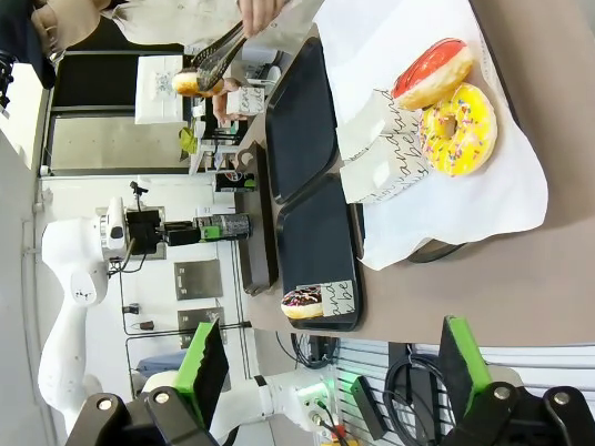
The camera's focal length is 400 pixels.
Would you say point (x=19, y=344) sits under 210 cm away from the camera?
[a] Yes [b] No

[b]

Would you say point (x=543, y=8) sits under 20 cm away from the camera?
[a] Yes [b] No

[b]

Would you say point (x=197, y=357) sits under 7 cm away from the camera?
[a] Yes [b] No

[b]

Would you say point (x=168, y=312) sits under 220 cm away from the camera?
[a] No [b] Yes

[a]

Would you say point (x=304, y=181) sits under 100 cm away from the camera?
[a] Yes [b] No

[a]

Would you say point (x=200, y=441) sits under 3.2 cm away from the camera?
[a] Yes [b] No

[b]

